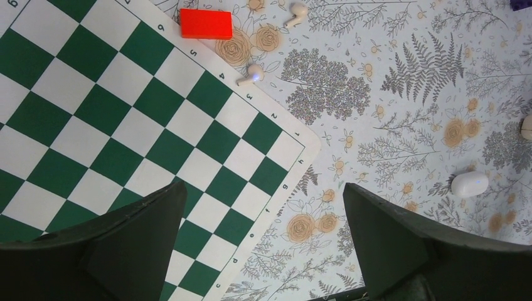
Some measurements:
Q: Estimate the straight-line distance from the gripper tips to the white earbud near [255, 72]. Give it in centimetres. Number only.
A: 17.9
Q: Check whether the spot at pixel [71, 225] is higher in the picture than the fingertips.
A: no
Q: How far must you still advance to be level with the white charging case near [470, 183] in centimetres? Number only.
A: 15.5
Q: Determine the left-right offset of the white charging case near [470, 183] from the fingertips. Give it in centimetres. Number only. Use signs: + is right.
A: 32.4
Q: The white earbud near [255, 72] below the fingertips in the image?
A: no
